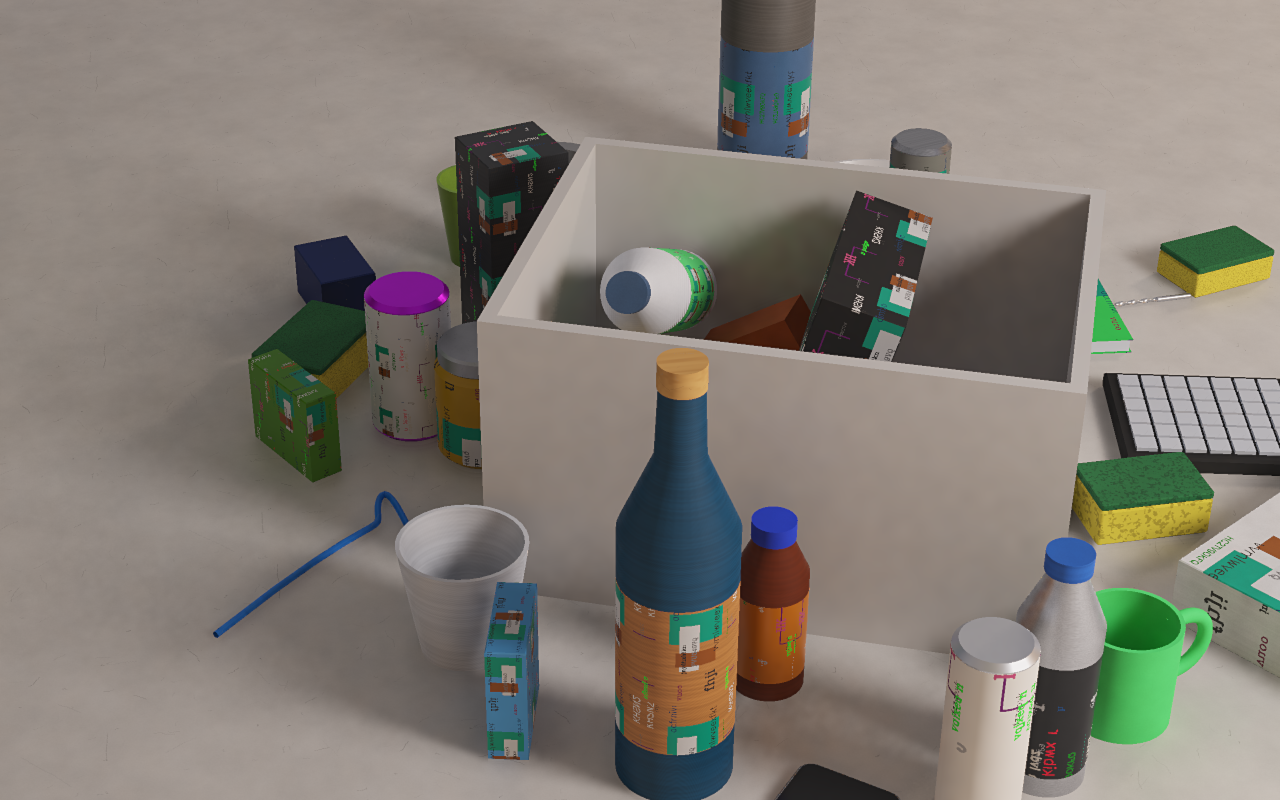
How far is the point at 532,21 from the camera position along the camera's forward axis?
8.121 ft

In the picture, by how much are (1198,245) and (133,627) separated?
100.9 cm

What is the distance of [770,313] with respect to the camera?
5.465 ft

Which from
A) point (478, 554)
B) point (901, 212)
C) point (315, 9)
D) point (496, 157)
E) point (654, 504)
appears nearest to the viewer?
point (654, 504)

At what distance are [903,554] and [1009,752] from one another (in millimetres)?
194

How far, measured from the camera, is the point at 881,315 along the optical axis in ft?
4.872

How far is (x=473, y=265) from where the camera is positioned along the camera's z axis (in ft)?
5.909

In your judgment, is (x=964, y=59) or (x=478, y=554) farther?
(x=964, y=59)

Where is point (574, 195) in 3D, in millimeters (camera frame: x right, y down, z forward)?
(-49, -154, 1626)

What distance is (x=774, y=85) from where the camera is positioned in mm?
2019

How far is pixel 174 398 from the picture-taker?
176.9 centimetres

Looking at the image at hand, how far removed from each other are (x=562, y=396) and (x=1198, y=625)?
450 mm

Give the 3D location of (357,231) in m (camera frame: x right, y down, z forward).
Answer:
(-0.265, -0.158, 2.025)

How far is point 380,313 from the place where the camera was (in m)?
1.656

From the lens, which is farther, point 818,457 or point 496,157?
point 496,157

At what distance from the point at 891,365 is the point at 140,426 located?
0.659 m

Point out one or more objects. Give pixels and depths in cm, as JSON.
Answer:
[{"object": "bottle", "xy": [1063, 667], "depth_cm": 131.3}, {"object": "sponge", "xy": [1215, 261], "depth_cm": 192.4}]

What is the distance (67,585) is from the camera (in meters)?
1.550
